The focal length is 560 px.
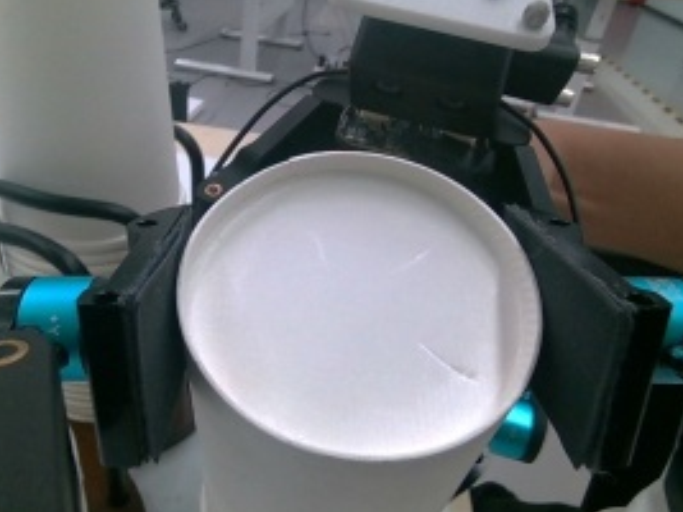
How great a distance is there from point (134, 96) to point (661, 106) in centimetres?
353.3

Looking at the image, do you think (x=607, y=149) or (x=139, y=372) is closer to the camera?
(x=139, y=372)

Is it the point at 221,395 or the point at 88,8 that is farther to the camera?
the point at 88,8

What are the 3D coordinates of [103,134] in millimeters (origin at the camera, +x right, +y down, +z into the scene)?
(-80, -41, 179)

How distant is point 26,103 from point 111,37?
3.6 cm

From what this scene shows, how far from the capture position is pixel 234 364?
82 mm

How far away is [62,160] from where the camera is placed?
0.179m

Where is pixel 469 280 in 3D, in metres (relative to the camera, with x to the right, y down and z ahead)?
(0.021, 0.004, 0.093)

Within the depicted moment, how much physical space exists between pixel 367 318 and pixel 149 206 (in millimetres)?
139

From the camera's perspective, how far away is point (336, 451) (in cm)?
7.4

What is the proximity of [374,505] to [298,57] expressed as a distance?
309.4 cm

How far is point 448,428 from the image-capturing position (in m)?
0.080

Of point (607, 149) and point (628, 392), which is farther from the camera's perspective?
point (607, 149)

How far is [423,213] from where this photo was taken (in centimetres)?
9.9

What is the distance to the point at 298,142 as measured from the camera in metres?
0.176

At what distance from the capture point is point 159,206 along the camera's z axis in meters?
0.206

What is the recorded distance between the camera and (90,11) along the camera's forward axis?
0.162 meters
